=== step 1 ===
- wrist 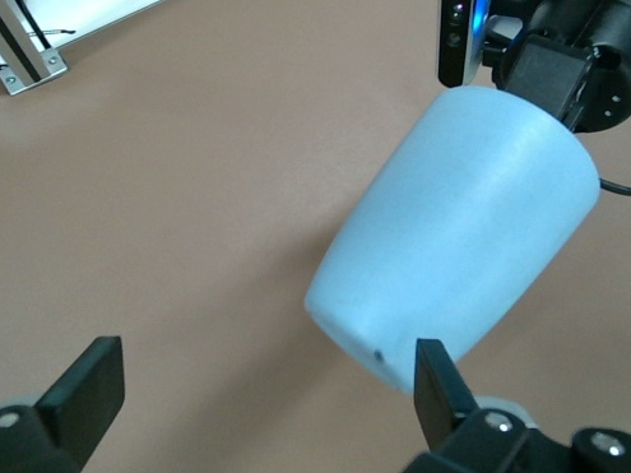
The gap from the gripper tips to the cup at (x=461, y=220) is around 9.6 centimetres.
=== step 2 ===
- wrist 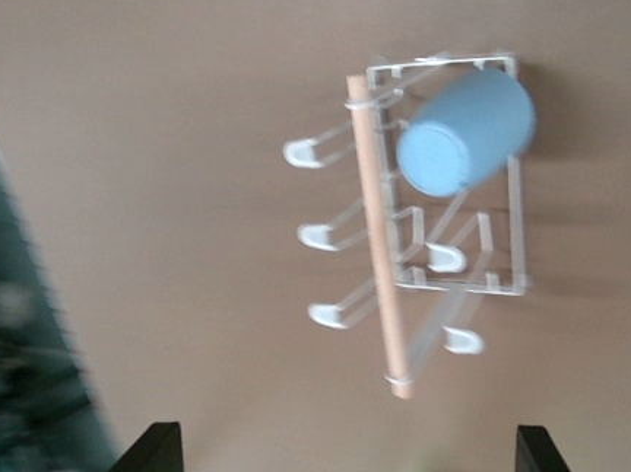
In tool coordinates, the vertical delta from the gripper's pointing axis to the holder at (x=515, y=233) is 4.0 centimetres up.
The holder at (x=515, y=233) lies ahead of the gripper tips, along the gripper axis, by 38.6 centimetres.
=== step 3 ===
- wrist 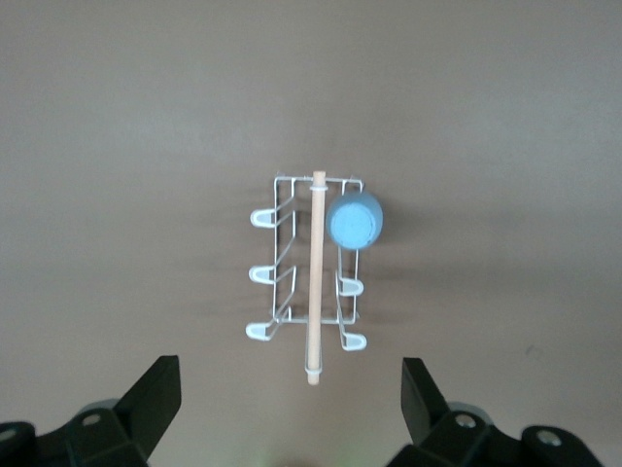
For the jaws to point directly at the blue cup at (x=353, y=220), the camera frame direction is up.
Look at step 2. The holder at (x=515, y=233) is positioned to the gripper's right.
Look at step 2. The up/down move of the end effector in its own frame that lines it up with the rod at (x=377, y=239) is 4.5 centimetres up.
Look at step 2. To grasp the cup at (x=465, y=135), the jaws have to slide right.
